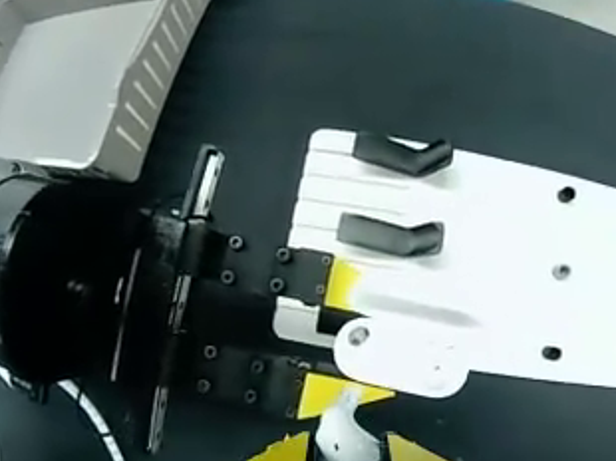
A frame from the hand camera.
### How wide should I open the fingers to get around the case?
24 mm or so.

### What would a ruler say the case is, lengthwise?
50 mm end to end.

